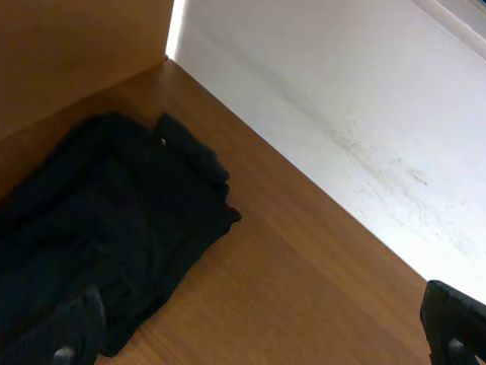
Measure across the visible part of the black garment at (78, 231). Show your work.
Real size ≈ 23.2 cm
Edges: (25, 179), (157, 307)
Apparent size = √((157 − 25)² + (307 − 179)²) = 184 px
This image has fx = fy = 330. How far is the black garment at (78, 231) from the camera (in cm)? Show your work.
Depth = focal length × real size / apparent size = 330 × 23.2 / 184 = 41.6 cm
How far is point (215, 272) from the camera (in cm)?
51.5
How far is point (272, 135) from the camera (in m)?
0.676
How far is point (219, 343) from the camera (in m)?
0.466
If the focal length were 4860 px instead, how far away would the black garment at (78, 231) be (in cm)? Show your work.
Depth = focal length × real size / apparent size = 4860 × 23.2 / 184 = 612.8 cm
